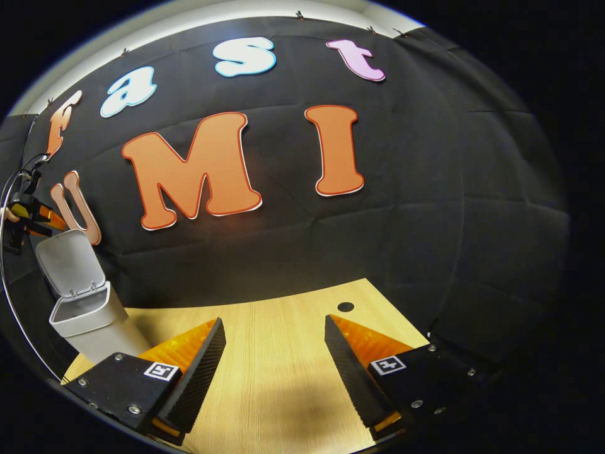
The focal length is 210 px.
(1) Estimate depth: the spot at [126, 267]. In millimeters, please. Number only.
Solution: 462
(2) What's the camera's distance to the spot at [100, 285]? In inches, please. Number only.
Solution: 11.5
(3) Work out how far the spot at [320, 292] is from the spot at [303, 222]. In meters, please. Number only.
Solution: 0.303
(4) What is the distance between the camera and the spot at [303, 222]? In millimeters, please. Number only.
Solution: 578
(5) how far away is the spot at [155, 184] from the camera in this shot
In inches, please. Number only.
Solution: 16.3
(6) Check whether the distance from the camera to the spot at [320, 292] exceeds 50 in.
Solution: no
